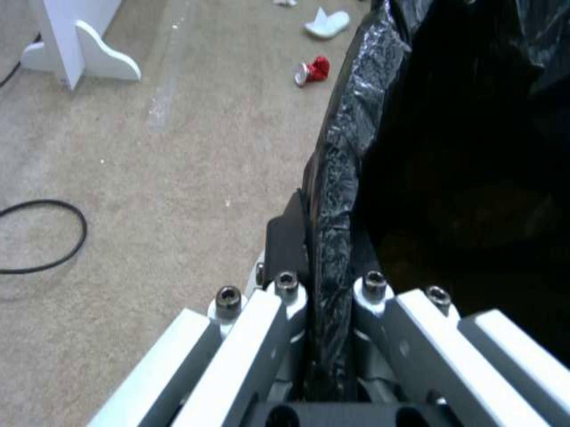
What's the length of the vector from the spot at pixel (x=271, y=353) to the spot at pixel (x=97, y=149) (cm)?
Around 73.4 centimeters.

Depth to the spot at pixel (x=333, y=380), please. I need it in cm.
Its depth is about 9.0 centimeters.

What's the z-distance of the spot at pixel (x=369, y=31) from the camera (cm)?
Looks like 10.9 centimeters.

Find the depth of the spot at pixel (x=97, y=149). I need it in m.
It's roughly 0.660 meters from the lens.

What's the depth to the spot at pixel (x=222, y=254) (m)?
The depth is 0.569 meters.

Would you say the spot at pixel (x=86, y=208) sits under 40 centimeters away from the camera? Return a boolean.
False

